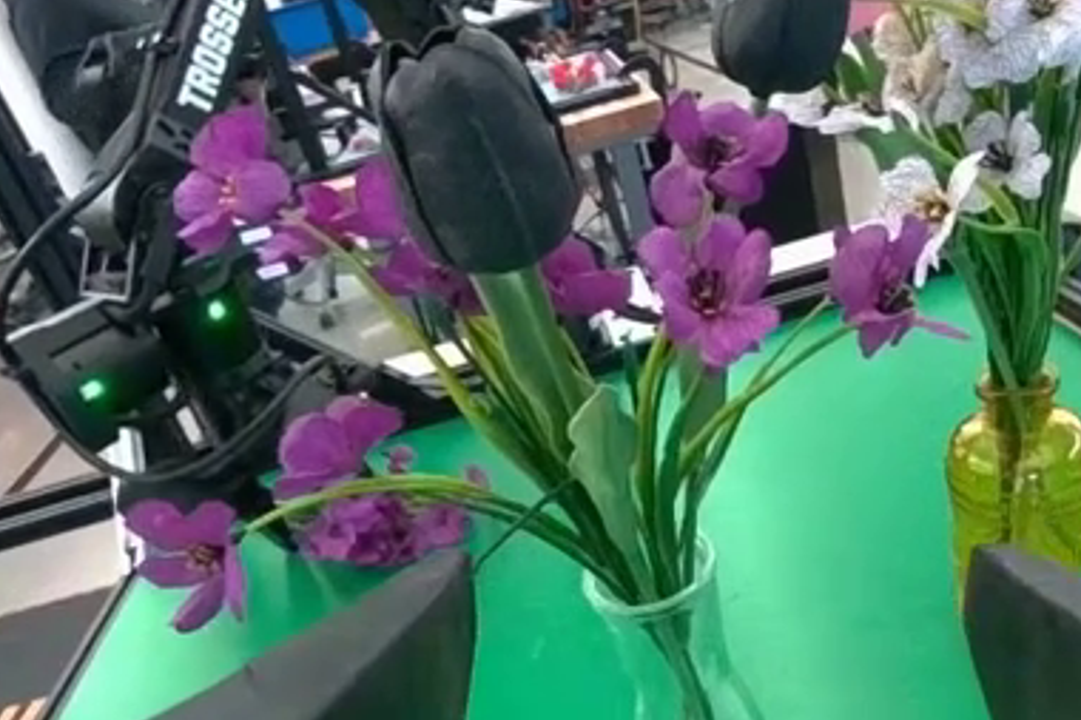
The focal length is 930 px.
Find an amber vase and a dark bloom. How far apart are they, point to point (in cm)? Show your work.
Amber vase: pixel (1022, 453), depth ≈ 39.5 cm
Dark bloom: pixel (473, 146), depth ≈ 15.7 cm
Offset across the image ≈ 20.5 cm
Depth offset = 39.5 − 15.7 = 23.8 cm
Total distance = √(offset across the image² + depth offset²) = √(20.5² + 23.8²) = 31.4 cm
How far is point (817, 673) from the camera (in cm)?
44.6
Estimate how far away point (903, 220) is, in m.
0.197
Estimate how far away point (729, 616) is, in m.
0.498
